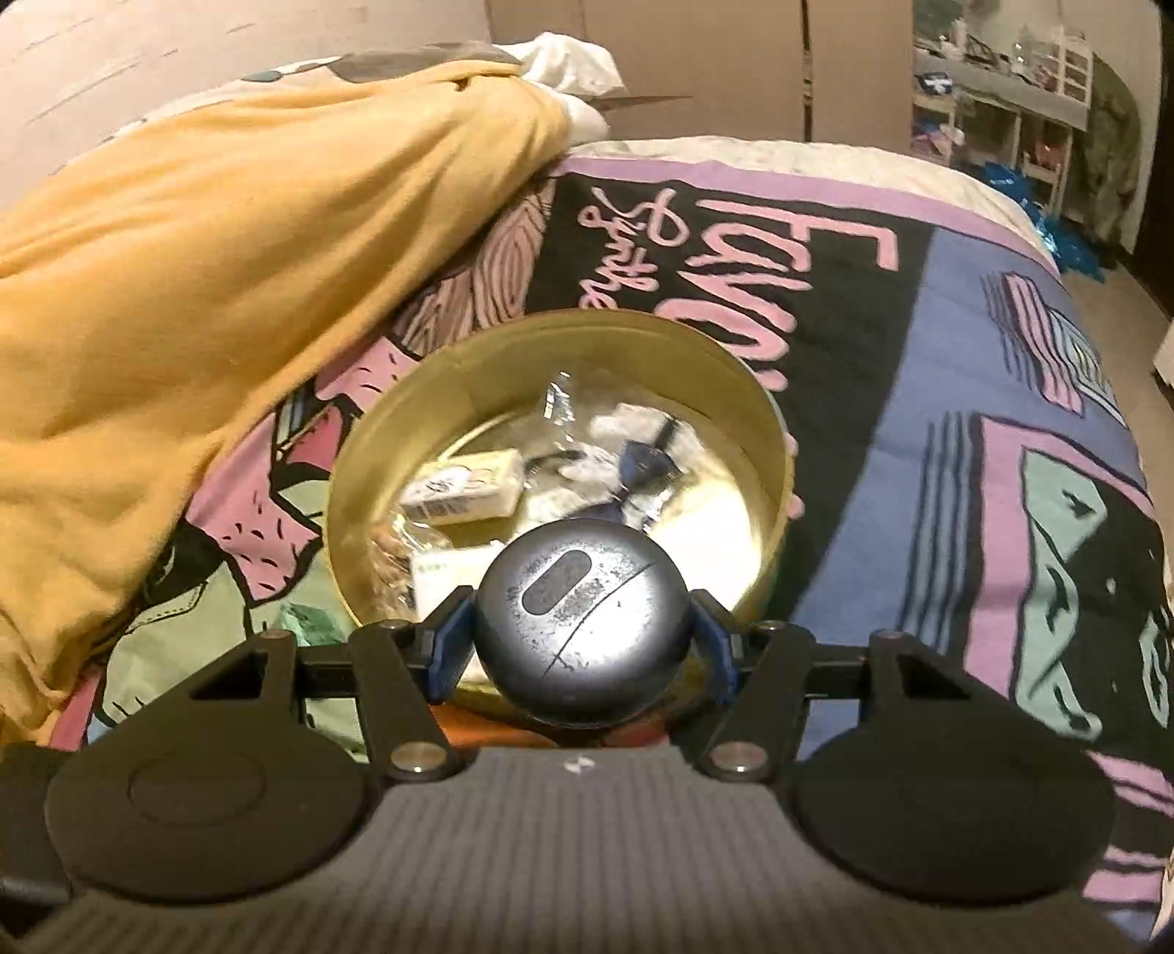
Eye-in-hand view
would the round grey case be more than 12cm across
(Y/N)
N
Give me the range from the camera to the yellow blanket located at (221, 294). Report lengths in centimetres.
39.7cm
Guess how far the round grey case is from the lens. Report lengths in centimetres.
11.7cm
